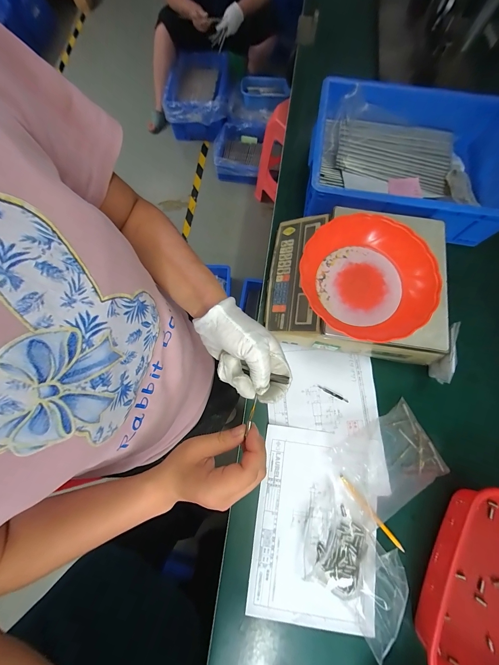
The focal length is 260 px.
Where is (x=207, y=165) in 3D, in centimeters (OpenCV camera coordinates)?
(-21.9, -87.0, 137.5)

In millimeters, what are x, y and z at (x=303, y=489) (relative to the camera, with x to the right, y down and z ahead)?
(96, 280, 472)

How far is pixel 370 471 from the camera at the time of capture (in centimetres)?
47.8

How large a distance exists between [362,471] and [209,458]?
35.2 centimetres

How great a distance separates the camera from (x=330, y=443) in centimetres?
49.1

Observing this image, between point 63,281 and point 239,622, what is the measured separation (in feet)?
1.909

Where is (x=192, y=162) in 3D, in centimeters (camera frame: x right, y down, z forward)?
(-30.5, -91.6, 142.3)

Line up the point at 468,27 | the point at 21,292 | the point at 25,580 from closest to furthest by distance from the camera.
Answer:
the point at 21,292 < the point at 25,580 < the point at 468,27

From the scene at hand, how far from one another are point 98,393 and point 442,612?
1.908ft

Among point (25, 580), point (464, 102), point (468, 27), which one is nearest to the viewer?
point (25, 580)

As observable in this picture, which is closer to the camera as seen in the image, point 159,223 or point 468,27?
point 159,223

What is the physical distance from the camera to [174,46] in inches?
44.85

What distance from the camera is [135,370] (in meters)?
0.244

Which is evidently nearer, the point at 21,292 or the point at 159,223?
the point at 21,292

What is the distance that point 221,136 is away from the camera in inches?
51.46

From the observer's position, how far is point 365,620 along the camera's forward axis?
15.68 inches

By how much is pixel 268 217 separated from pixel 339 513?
51.16 inches

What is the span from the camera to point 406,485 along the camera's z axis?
1.519 feet

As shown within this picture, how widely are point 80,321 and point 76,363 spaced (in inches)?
1.19

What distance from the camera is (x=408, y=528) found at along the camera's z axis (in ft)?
1.508

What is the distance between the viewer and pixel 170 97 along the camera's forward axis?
1.239 m

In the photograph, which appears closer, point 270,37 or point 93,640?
point 93,640

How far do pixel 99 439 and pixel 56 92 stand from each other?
10.55 inches
